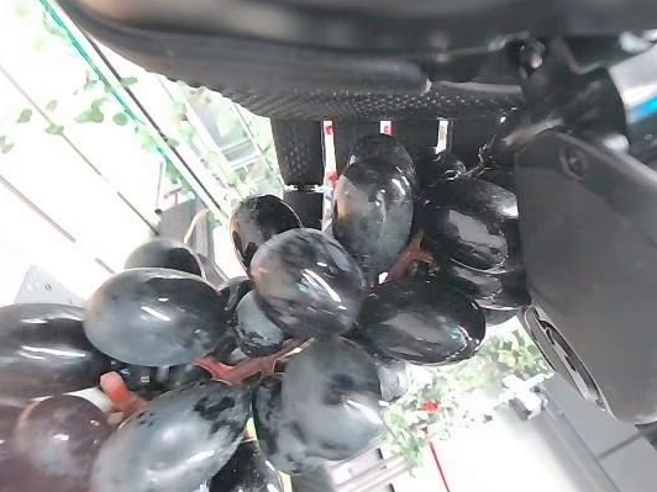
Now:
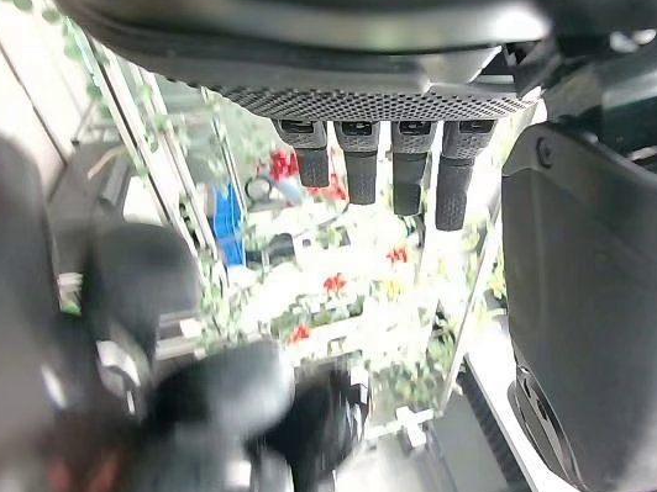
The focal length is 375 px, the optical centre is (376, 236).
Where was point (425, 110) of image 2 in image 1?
moved
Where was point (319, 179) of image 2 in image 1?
moved
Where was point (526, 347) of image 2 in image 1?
on the gripper
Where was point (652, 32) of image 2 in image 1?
on the gripper
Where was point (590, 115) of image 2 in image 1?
on the gripper
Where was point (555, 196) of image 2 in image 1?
on the gripper
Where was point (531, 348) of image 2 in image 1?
on the gripper
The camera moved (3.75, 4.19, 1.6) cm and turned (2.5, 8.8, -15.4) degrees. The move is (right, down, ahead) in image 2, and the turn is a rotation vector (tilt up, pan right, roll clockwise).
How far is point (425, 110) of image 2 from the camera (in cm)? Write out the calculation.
In image 1: it moved, so can't triangulate
Depth: about 8.7 cm
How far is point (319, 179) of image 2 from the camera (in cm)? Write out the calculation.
In image 1: it moved, so can't triangulate
Depth: about 17.5 cm
